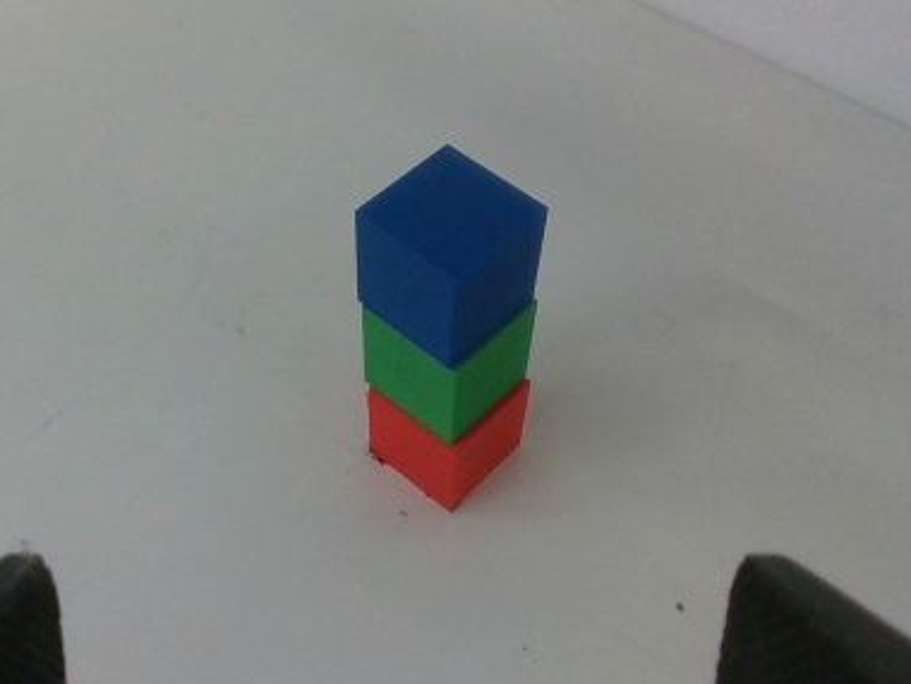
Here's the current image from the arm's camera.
[INFO] width (the blue cube located at (451,226)): 70 mm
[INFO] the green cube located at (439,394) to the blue cube located at (451,226) straight line: 74 mm
[INFO] camera depth of the green cube located at (439,394): 423 mm
